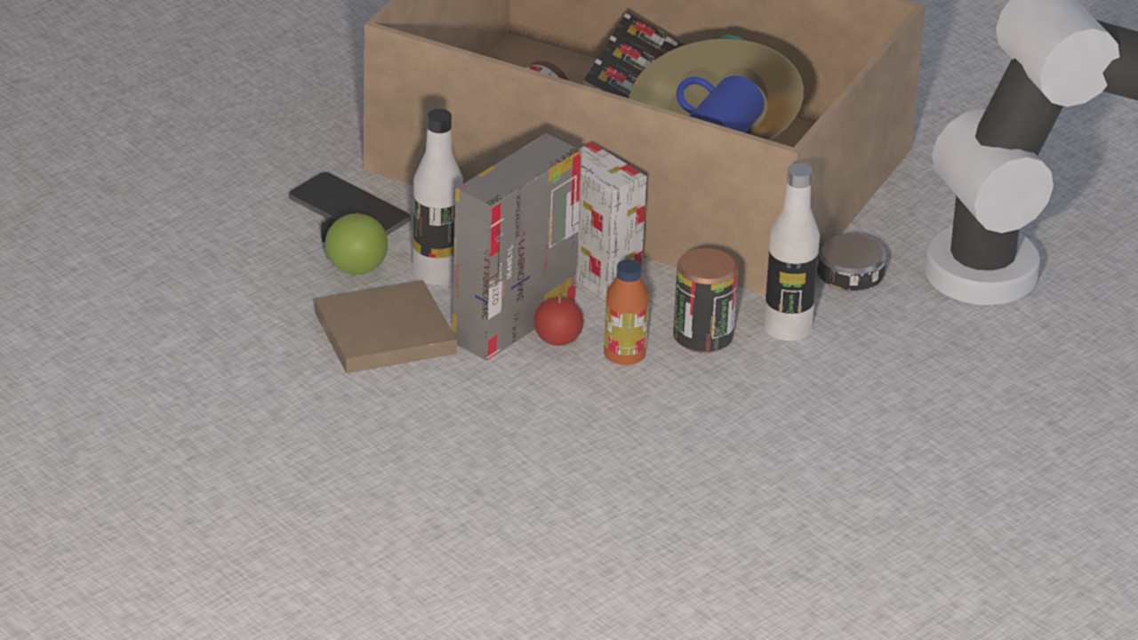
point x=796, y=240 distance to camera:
5.1m
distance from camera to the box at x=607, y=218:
5.2m
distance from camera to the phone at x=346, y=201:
5.4m
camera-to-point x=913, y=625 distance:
4.8m
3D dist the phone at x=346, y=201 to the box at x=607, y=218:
0.4m
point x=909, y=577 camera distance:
4.8m
